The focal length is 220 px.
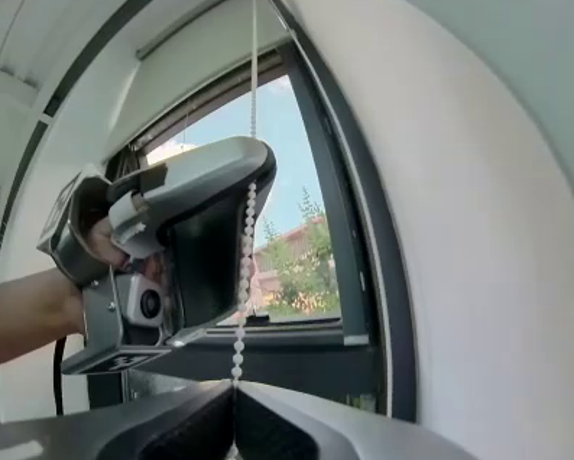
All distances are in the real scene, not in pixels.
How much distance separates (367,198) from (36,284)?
0.362 m

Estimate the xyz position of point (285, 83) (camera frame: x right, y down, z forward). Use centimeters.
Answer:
(1.1, -44.3, 63.2)

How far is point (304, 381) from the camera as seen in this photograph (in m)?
0.268

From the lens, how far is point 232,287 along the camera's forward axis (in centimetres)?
13.8

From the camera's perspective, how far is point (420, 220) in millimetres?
253

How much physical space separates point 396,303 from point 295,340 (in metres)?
0.146

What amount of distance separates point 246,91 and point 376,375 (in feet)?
2.499

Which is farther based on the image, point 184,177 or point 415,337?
point 415,337

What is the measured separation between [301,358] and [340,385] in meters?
0.067

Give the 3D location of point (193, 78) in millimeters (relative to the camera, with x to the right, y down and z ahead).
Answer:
(-236, -437, 539)

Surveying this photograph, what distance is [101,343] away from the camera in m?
0.086

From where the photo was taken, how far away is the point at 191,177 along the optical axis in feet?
0.370

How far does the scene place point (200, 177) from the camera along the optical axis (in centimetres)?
11.3

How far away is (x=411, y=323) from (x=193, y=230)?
0.241 metres

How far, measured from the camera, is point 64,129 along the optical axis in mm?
476

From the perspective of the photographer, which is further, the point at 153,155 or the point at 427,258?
the point at 153,155

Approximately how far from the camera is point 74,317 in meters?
0.111

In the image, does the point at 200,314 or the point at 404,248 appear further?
the point at 404,248

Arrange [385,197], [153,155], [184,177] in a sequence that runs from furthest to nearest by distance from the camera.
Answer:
[153,155] > [385,197] > [184,177]

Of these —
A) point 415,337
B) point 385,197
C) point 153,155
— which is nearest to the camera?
point 415,337

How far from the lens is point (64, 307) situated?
0.357 ft

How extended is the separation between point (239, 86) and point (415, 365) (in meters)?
0.761

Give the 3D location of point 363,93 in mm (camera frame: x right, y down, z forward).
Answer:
(127, -219, 338)
